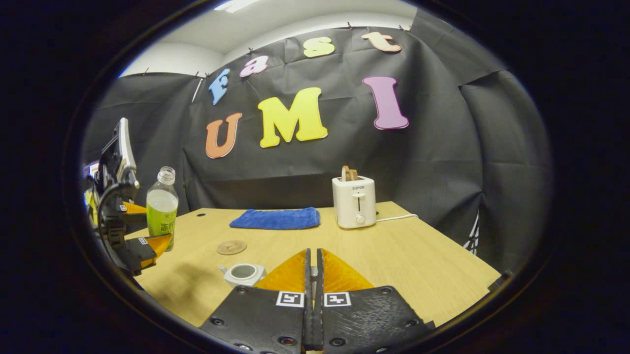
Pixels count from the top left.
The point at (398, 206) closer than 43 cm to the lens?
No.
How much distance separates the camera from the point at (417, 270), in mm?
199 mm.
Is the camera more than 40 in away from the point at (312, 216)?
No.
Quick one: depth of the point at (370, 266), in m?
0.256 m.
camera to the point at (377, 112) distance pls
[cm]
58.7 cm.
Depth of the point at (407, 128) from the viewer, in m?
0.565 m.
